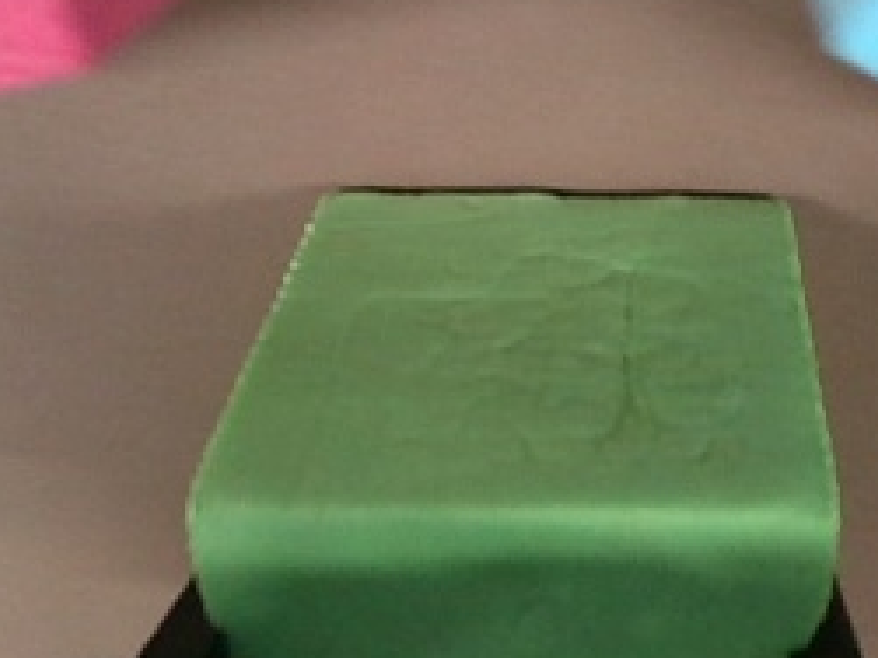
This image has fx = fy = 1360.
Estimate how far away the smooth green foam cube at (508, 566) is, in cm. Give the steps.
True size ≈ 5.9 cm
Endpoints: (192, 559), (829, 574)
Apparent size = √((829 − 192)² + (574 − 559)²) = 637 px
Distance from the camera = focal length × true size ÷ apparent size = 1360 × 5.9 ÷ 637 = 12.6 cm
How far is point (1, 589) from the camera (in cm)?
20.9
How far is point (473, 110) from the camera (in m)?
0.17
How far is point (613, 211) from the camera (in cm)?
17.2
